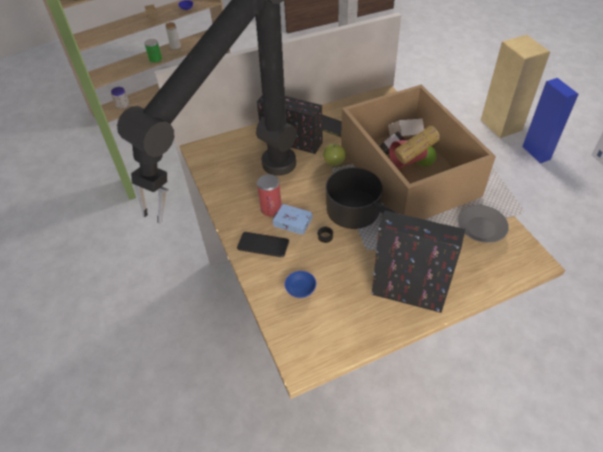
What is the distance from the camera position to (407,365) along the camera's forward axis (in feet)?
6.64

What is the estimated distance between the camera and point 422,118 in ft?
5.77

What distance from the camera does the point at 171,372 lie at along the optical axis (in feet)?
6.74

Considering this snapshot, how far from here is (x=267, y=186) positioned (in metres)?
1.53

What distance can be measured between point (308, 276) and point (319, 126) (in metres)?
0.56

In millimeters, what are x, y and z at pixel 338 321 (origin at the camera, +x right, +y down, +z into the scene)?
(96, 248, 1375)

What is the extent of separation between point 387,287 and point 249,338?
3.024 feet

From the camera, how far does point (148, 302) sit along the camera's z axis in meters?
2.27

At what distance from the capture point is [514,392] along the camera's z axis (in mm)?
1933

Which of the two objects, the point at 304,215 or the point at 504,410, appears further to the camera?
the point at 504,410

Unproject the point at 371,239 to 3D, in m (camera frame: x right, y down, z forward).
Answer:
(0.205, 0.041, 1.545)

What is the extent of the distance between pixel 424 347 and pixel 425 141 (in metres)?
0.91

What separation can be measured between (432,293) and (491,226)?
369 millimetres

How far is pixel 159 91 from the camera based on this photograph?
4.056 ft

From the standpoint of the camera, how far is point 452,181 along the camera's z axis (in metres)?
1.51

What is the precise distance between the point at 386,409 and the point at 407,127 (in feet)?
3.33

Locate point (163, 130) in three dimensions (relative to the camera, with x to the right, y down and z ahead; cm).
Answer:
(-31.2, -21.6, 122.1)

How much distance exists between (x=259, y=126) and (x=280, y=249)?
40.1 centimetres

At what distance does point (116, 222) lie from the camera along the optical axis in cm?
256.7
